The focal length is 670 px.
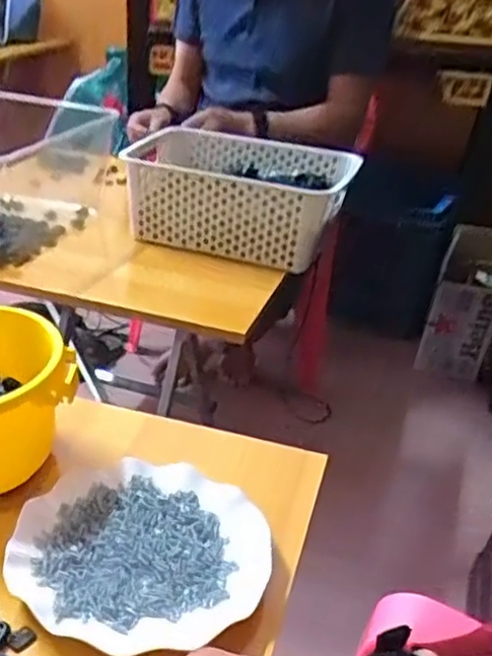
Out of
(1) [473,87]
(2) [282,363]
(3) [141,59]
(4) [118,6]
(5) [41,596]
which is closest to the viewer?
(5) [41,596]

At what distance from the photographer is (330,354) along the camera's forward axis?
1.724 m

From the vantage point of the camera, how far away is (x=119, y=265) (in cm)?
99.8

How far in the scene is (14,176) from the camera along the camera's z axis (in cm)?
128.0

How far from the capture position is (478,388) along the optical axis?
1809 mm

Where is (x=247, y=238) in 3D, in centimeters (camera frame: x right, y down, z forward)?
(-0.2, -11.4, 98.3)

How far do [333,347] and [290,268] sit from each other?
2.531 ft

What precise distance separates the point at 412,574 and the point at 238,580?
1102 millimetres

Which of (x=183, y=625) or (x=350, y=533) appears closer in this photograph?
(x=183, y=625)

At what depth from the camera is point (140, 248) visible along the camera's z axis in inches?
40.09

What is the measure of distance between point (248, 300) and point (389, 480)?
0.756 meters

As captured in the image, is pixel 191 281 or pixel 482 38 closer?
pixel 191 281

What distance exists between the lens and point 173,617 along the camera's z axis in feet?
1.353

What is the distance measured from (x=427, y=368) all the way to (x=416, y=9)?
0.785m

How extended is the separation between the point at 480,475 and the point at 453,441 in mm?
91

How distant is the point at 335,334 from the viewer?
176.1cm

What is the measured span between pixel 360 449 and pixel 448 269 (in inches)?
24.58

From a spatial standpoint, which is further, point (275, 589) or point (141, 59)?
point (141, 59)

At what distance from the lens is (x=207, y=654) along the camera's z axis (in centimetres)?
31.4

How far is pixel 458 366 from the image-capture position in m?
1.794

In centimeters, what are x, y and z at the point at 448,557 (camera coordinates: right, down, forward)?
(44.2, 49.7, 143.9)

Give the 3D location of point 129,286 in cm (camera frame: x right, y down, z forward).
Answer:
(-15.5, -5.2, 91.0)

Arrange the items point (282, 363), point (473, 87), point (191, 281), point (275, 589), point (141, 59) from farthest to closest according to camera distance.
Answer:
point (141, 59) → point (473, 87) → point (282, 363) → point (191, 281) → point (275, 589)
